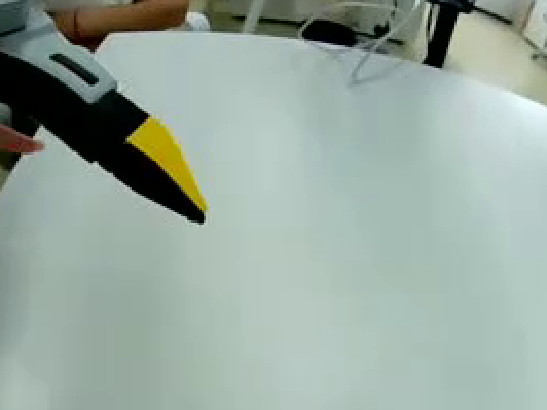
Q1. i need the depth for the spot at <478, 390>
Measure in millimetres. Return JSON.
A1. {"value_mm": 228}

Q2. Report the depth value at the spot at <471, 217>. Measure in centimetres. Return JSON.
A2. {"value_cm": 34.3}

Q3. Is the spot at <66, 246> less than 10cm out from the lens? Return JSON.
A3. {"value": false}

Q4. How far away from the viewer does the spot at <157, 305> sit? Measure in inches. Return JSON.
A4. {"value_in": 9.5}

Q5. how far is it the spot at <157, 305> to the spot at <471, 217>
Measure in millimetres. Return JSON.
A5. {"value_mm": 261}

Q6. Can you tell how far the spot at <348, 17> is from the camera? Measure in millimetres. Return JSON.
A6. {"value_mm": 2600}

